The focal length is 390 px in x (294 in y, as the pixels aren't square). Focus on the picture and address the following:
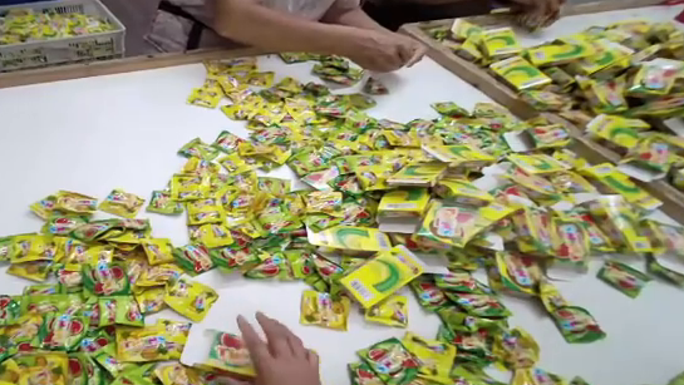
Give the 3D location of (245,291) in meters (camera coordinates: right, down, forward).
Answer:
(-0.119, 0.175, 0.513)

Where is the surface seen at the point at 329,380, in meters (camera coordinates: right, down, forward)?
(-0.011, 0.298, 0.484)

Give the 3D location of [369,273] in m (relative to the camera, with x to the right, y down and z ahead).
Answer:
(0.032, 0.142, 0.571)

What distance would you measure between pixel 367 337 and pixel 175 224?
0.32 m

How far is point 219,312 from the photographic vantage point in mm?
473

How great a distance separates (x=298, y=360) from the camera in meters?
0.41

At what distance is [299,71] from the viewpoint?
0.95 meters

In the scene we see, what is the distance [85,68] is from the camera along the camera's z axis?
685mm

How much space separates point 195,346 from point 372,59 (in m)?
0.70

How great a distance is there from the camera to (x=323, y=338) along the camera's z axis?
1.696 ft

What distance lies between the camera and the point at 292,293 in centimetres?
54.1

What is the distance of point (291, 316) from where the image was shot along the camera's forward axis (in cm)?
51.5

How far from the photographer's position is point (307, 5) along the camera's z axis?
95.4 cm

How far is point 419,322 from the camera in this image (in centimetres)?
59.4
